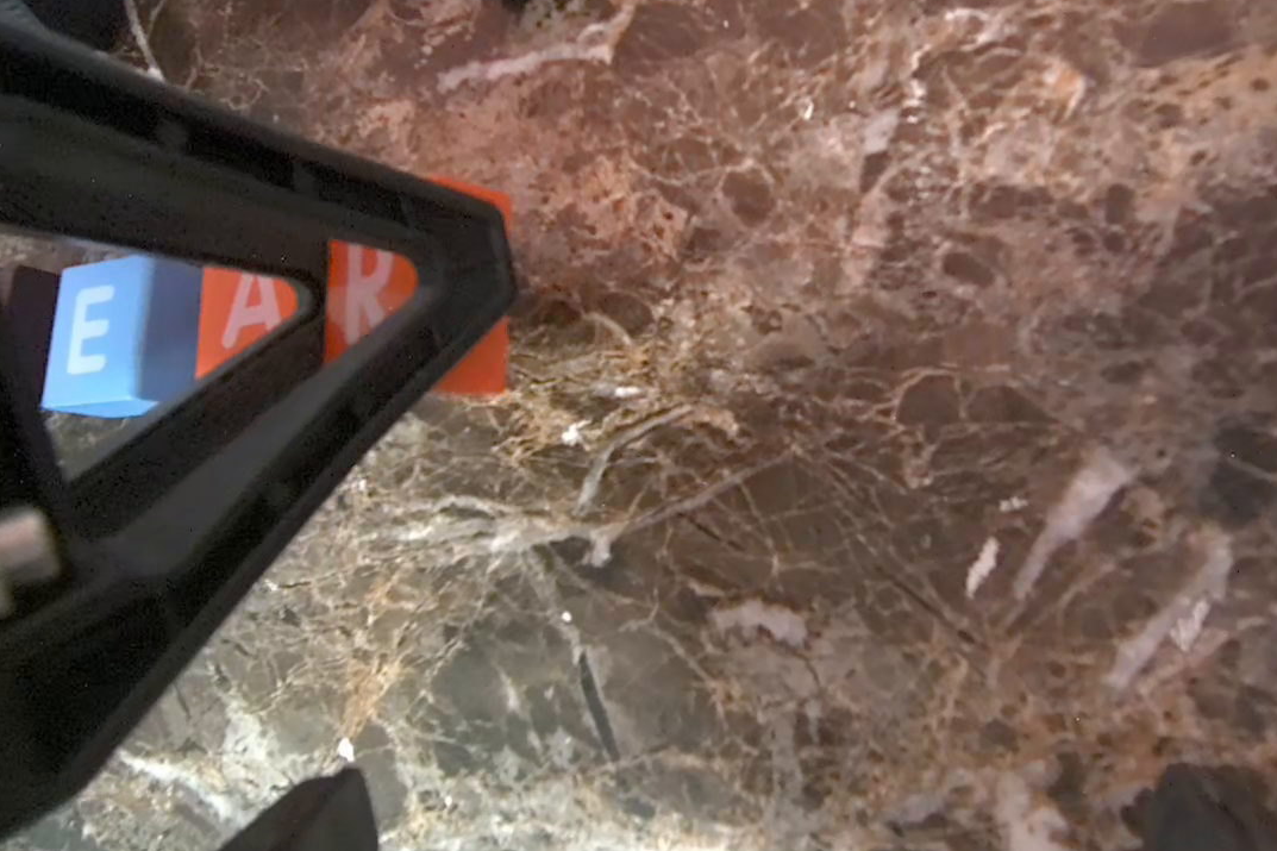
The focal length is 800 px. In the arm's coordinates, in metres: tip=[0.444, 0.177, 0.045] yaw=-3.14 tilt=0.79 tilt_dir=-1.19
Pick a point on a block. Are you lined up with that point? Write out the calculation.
Block: pixel (118, 370)
Where the gripper would land if it went straight down: (816, 772)
Error right in the picture ≈ -0.146 m
Error up in the picture ≈ 0.064 m
Picture right, in the arm's axes = (cos(yaw), sin(yaw)) = (cos(-3.14), sin(-3.14)) = (-1.000, -0.002)
Picture up, in the arm's axes = (-sin(yaw), cos(yaw)) = (0.002, -1.000)
Move = error right · picture right + error up · picture up = -0.146 · (-1.000, -0.002) + 0.064 · (0.002, -1.000) = (0.146, -0.064) m
Goal = tip + move = (0.444, 0.177) + (0.146, -0.064) = (0.590, 0.113) m
Distance to move = √(0.146² + (-0.064)²) = 0.159 m
Lined up (within 0.02 m)? 0.159 ≥ 0.02, so no
